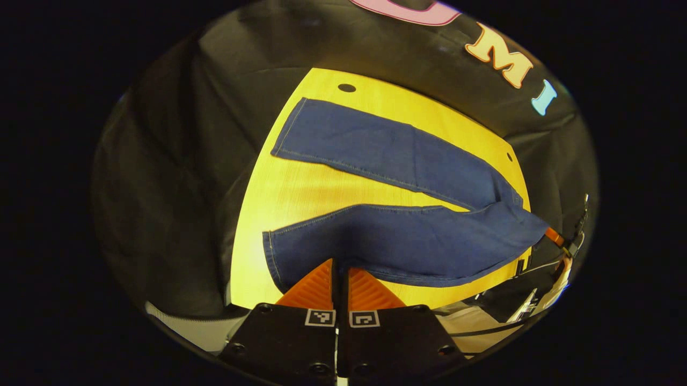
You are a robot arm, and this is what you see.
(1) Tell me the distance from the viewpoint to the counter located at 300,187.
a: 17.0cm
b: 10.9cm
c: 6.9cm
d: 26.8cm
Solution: d
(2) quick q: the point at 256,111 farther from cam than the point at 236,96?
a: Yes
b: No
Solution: a
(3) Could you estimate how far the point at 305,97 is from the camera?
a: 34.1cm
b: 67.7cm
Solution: a
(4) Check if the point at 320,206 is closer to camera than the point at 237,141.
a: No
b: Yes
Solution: b
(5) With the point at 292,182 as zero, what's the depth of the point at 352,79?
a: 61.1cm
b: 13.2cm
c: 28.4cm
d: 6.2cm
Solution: b
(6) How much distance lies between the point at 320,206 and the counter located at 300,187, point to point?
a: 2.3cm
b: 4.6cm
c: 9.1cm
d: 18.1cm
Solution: b
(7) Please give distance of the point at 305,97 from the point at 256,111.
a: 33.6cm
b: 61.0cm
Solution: a
